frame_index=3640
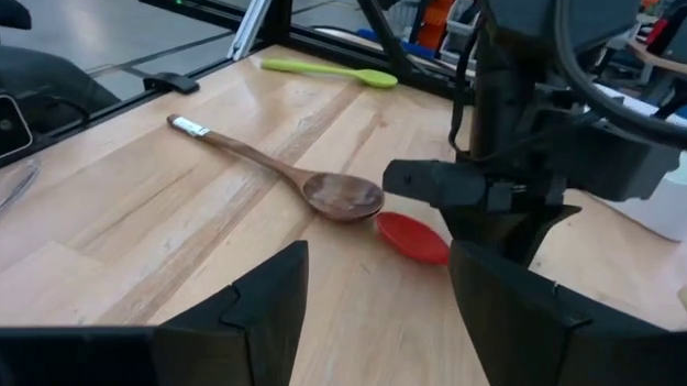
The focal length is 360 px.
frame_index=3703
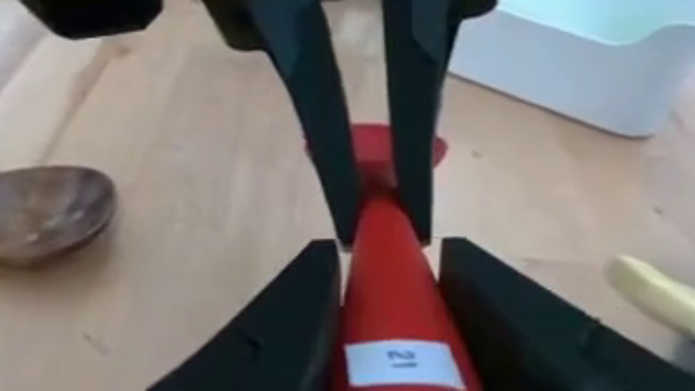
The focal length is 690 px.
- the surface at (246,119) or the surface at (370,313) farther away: the surface at (246,119)
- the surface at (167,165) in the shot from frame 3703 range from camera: 35 cm
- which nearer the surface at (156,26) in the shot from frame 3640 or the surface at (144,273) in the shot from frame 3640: the surface at (144,273) in the shot from frame 3640
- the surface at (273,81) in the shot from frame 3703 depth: 43 cm
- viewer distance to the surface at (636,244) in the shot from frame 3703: 35 cm
